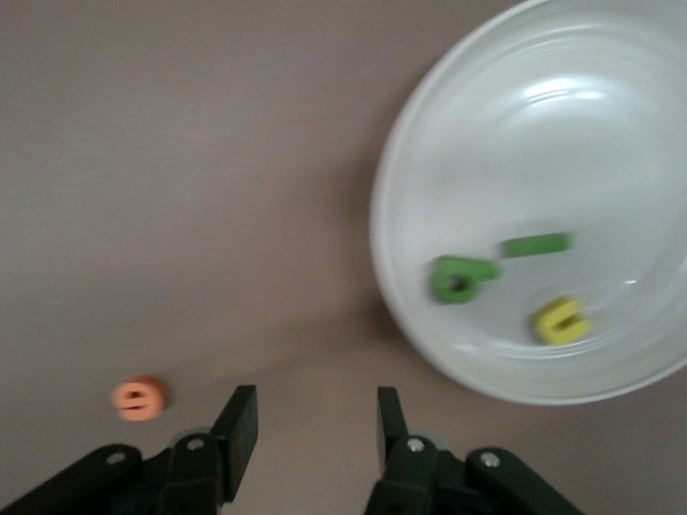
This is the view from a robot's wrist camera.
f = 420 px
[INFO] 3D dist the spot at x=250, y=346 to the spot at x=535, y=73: 204 mm.
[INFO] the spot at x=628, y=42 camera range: 189 mm.
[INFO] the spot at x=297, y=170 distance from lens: 213 mm.
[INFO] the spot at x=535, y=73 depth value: 196 mm.
